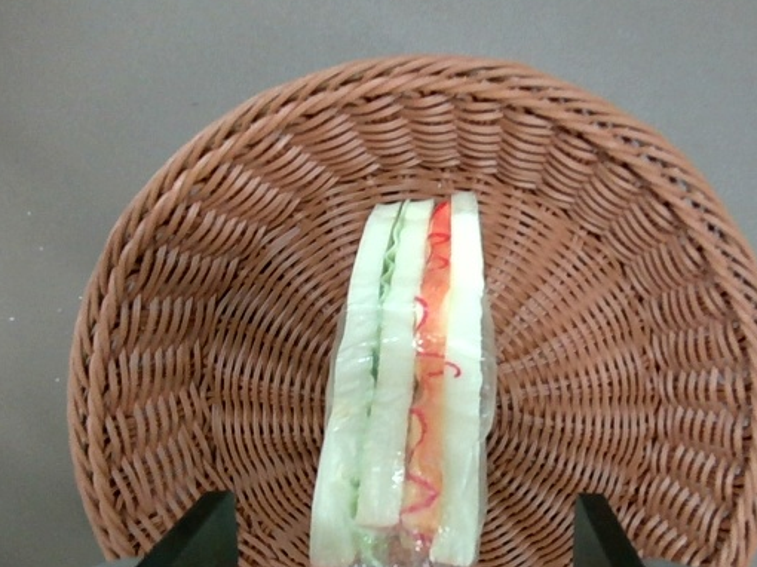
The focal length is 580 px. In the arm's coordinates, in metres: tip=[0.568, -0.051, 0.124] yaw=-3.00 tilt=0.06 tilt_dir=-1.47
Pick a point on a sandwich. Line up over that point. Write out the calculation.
Sandwich: at (404, 416)
Spot straight below the gripper: (409, 502)
Error right in the picture ≈ -0.002 m
Error up in the picture ≈ 0.021 m
Picture right, in the arm's axes = (cos(yaw), sin(yaw)) = (cos(-3.00), sin(-3.00)) = (-0.990, -0.141)
Picture up, in the arm's axes = (-sin(yaw), cos(yaw)) = (0.141, -0.990)
Move = error right · picture right + error up · picture up = -0.002 · (-0.990, -0.141) + 0.021 · (0.141, -0.990) = (0.005, -0.021) m
Goal = tip + move = (0.568, -0.051) + (0.005, -0.021) = (0.573, -0.072) m
Distance to move = √(0.005² + (-0.021)²) = 0.022 m
Lined up before moving (within 0.02 m)? 0.022 ≥ 0.02, so no
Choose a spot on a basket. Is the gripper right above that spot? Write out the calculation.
Basket: at (196, 251)
Spot straight below the gripper: (409, 502)
Error right in the picture ≈ -0.095 m
Error up in the picture ≈ 0.073 m
Picture right, in the arm's axes = (cos(yaw), sin(yaw)) = (cos(-3.00), sin(-3.00)) = (-0.990, -0.141)
Picture up, in the arm's axes = (-sin(yaw), cos(yaw)) = (0.141, -0.990)
Move = error right · picture right + error up · picture up = -0.095 · (-0.990, -0.141) + 0.073 · (0.141, -0.990) = (0.104, -0.059) m
Goal = tip + move = (0.568, -0.051) + (0.104, -0.059) = (0.672, -0.110) m
Distance to move = √(0.104² + (-0.059)²) = 0.120 m
Lined up (within 0.02 m)? 0.120 ≥ 0.02, so no
